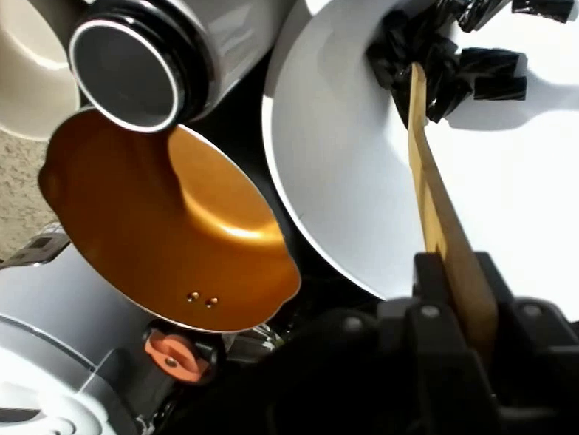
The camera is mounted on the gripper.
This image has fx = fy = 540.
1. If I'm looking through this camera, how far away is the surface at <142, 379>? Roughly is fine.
The depth is 67 centimetres.
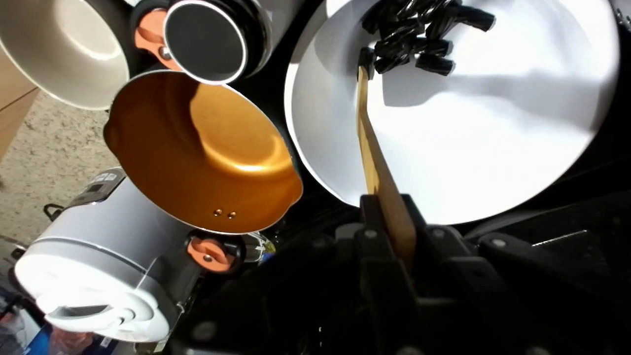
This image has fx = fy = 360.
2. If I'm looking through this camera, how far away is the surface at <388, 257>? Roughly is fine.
The depth is 11 centimetres.
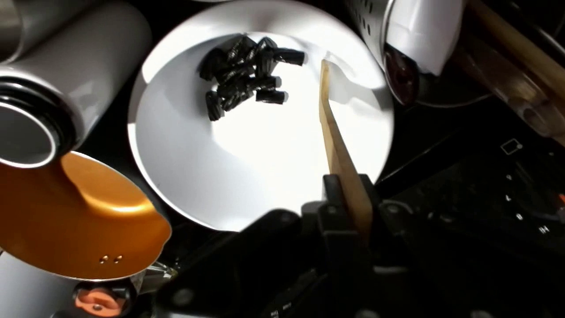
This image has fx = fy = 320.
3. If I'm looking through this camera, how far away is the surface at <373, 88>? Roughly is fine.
The depth is 30 centimetres.
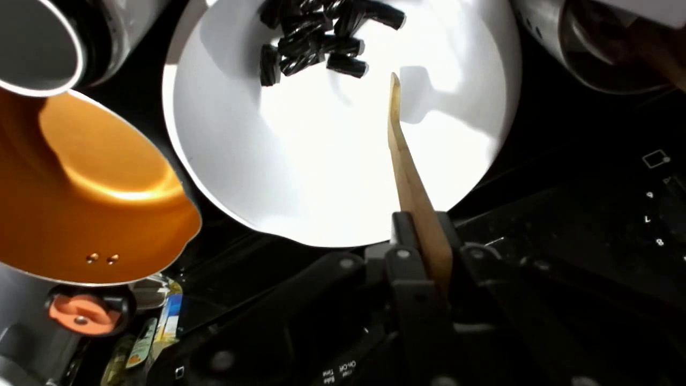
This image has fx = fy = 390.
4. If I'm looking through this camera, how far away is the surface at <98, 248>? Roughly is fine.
The depth is 44 centimetres.
